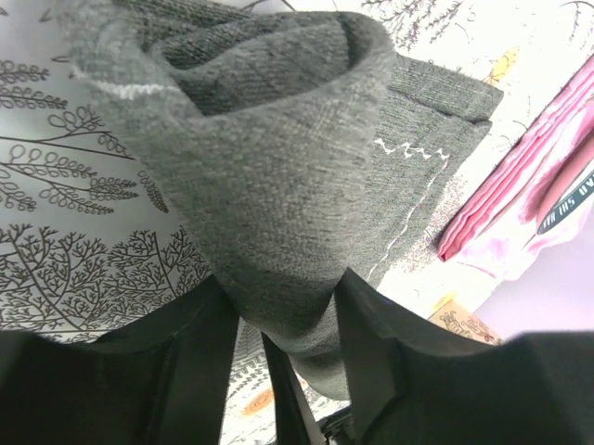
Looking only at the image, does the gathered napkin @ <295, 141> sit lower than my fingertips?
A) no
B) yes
A
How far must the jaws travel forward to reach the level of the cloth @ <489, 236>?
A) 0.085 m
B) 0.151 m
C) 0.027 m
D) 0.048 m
B
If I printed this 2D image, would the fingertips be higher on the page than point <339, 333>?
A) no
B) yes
B
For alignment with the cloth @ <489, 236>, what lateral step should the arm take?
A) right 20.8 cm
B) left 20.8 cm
A
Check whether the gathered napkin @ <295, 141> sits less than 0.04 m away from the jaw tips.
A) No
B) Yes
A
